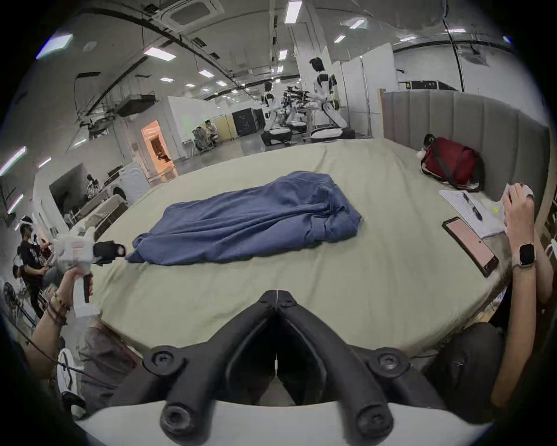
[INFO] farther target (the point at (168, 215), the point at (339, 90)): point at (339, 90)
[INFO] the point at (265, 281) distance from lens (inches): 10
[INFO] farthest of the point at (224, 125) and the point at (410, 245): point at (224, 125)
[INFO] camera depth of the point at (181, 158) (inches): 238
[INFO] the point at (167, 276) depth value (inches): 12
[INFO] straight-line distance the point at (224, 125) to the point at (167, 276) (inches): 330
